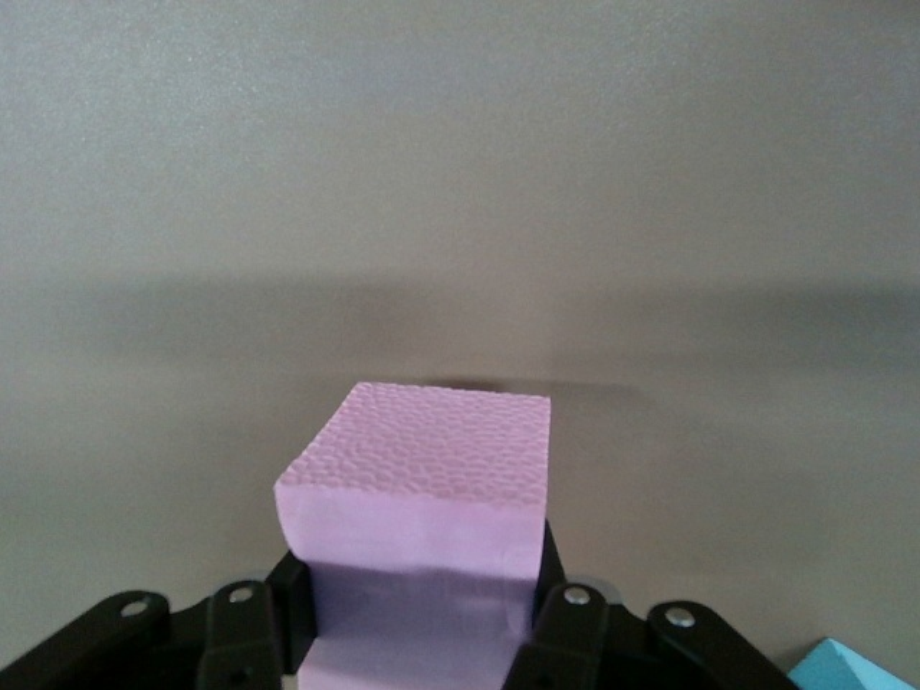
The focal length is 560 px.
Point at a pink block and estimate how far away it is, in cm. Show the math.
Position in the image: (413, 502)
Opposite edges: (284, 534), (541, 545)
Size in pixels = sqrt((541 - 284)**2 + (545 - 534)**2) = 257 px
Physical size ~ 5.8 cm
Depth = focal length * physical size / size in pixels = 560 * 5.8 / 257 = 12.6 cm
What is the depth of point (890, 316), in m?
0.191
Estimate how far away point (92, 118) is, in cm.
18.7
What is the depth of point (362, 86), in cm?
17.9
